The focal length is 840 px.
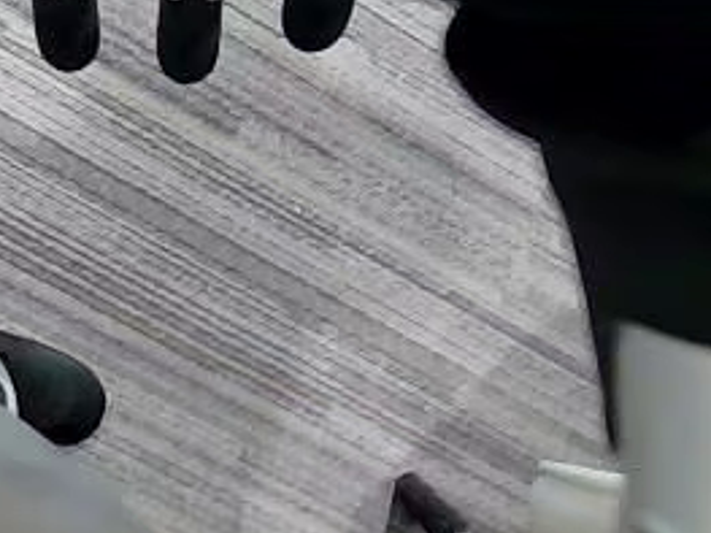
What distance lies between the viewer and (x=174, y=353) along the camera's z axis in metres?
0.617

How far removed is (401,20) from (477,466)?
37.0 centimetres

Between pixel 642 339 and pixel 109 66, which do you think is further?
pixel 109 66

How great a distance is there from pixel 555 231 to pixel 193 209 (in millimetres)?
317

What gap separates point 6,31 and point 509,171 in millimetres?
427

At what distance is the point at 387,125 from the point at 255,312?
19.3 centimetres

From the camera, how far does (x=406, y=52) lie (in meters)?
0.725

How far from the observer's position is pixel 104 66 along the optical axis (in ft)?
2.022

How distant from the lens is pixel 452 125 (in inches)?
28.95

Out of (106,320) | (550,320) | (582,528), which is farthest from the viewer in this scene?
(550,320)

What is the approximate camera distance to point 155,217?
0.621m

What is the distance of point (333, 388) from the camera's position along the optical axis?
667 mm

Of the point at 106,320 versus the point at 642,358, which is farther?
the point at 106,320

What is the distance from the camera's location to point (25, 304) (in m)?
0.575

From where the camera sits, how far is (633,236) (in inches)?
2.90

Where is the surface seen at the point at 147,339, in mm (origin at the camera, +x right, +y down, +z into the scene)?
(-153, 55, 610)

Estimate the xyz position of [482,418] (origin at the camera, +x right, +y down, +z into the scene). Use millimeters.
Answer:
(98, 121, 718)

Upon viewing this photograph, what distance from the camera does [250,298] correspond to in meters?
0.646

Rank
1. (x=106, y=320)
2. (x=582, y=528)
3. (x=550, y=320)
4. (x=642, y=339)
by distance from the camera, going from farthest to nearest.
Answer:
(x=550, y=320), (x=106, y=320), (x=582, y=528), (x=642, y=339)

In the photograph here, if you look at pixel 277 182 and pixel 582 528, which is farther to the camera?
pixel 277 182

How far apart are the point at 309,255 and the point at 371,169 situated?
9.1 cm

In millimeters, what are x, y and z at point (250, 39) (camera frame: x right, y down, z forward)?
(-84, -182, 668)

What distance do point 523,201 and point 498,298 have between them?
3.43 inches
